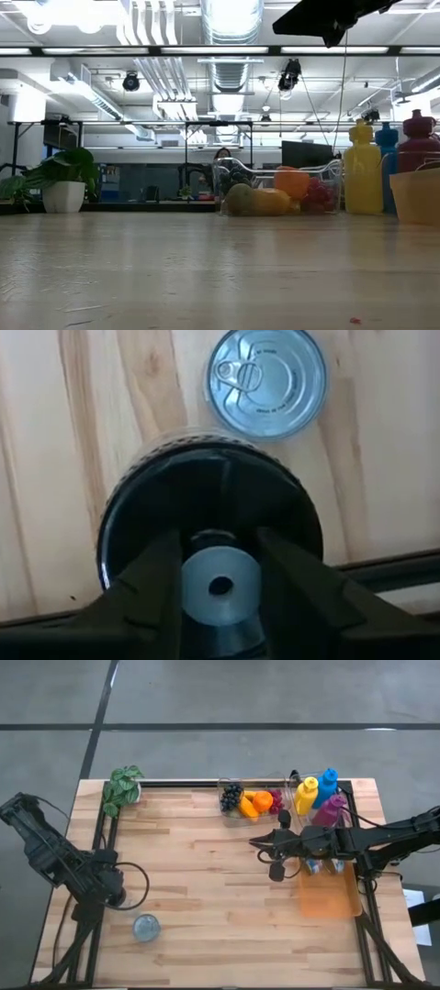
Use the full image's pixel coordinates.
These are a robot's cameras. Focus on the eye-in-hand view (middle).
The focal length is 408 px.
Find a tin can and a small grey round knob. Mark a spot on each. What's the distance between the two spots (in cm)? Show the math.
Tin can: pixel (266, 379), depth ≈ 28.2 cm
Small grey round knob: pixel (216, 601), depth ≈ 9.4 cm
Offset across the image ≈ 10.7 cm
Depth offset = 28.2 - 9.4 = 18.8 cm
Distance = sqrt(offset across the image^2 + depth offset^2) = sqrt(10.7^2 + 18.8^2) = 21.6 cm
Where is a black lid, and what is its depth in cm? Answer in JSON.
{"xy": [209, 488], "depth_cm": 11.4}
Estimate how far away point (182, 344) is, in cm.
30.5
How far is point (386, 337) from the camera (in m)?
0.312
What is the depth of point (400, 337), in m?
0.313
